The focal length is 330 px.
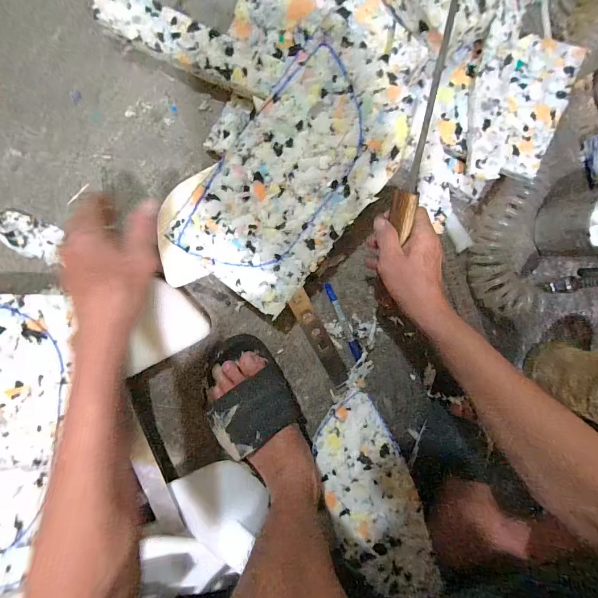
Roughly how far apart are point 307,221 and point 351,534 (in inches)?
16.52

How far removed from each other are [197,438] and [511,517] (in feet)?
1.44

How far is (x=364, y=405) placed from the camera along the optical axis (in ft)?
1.55

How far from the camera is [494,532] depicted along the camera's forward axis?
436 millimetres

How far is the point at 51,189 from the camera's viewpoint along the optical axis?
0.41m

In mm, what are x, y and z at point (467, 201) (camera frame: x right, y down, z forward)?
(248, -144, 484)

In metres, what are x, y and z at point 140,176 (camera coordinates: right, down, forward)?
(-0.204, -0.157, 0.424)

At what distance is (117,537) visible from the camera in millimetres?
242

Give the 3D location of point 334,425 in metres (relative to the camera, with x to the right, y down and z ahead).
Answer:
(0.050, 0.180, 0.468)

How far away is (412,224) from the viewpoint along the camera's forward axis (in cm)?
36.0

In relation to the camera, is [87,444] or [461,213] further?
[461,213]

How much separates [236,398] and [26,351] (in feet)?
0.79

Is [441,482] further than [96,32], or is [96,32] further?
[441,482]

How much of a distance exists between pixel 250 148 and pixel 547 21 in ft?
1.59

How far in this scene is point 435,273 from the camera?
1.120 ft

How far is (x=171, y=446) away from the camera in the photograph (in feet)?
1.56

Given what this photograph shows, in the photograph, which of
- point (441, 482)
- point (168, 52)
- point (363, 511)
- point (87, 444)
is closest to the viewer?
point (87, 444)

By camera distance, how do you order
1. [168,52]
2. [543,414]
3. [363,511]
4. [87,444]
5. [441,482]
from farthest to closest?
[441,482], [363,511], [168,52], [543,414], [87,444]

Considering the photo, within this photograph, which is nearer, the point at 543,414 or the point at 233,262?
the point at 543,414

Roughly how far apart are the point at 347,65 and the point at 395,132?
0.09m

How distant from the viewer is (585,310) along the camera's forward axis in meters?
0.55

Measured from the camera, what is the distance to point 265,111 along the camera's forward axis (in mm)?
368

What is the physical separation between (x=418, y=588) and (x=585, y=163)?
66.0 cm
